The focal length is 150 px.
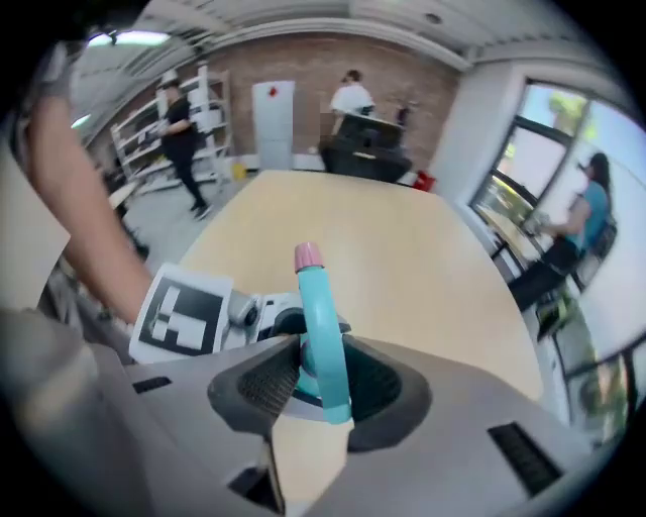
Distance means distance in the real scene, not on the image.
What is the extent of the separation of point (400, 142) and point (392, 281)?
0.717 m

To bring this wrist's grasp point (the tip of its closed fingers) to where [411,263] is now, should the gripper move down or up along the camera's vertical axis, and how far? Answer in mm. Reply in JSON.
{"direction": "up", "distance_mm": 48}

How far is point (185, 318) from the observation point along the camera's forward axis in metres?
0.084

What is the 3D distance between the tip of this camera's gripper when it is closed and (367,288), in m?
0.228

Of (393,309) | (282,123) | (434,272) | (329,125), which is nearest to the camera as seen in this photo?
(393,309)

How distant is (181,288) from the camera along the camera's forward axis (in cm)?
9.3

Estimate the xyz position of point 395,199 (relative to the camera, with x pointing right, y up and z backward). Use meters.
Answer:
(0.313, 0.268, -0.600)

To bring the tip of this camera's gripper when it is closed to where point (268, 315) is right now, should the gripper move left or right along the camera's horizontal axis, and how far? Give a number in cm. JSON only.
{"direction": "left", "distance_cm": 5.1}

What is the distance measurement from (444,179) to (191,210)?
13.285ft

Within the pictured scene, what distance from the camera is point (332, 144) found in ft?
2.105

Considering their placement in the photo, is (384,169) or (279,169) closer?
(384,169)

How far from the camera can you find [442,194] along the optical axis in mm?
2113

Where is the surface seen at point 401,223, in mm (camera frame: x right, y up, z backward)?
(267, 128, -481)

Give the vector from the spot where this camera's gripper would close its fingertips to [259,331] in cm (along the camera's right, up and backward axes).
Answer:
(-5.6, -1.7, -3.2)

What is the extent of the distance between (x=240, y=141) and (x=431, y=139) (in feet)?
11.598

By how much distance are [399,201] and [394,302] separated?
49.0 centimetres

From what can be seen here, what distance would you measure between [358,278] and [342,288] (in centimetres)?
4.6

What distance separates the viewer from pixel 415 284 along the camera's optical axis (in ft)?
1.065

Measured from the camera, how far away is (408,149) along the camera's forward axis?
7.163 ft

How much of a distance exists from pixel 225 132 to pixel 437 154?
154.83 inches

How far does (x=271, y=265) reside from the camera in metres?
0.330

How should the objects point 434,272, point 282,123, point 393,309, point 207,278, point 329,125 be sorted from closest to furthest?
point 207,278 → point 393,309 → point 434,272 → point 282,123 → point 329,125

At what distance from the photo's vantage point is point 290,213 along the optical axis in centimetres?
46.0

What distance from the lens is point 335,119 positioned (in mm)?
2020

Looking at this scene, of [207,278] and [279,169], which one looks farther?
[279,169]

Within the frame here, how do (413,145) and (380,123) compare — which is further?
(413,145)

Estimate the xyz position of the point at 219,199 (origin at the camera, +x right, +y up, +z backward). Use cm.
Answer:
(-154.8, 92.8, -195.1)
